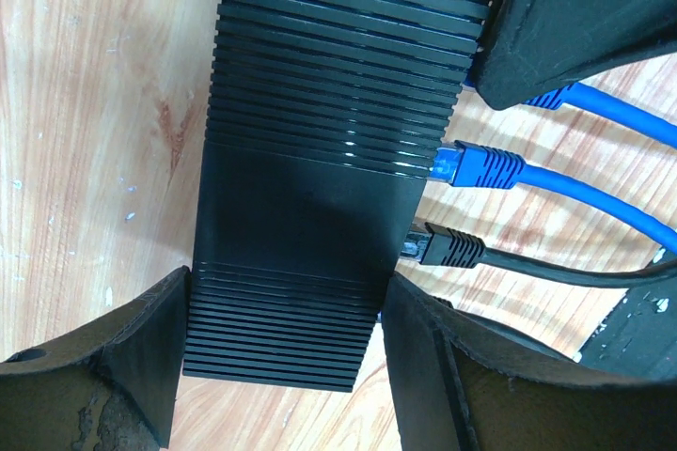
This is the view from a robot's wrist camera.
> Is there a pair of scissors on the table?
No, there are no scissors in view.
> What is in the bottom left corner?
A black gripper finger
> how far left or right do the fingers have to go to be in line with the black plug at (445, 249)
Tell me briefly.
It's 2.2 in right.
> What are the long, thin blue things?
Network cables
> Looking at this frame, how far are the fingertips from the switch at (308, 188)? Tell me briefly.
The switch at (308, 188) is 1.7 in away.
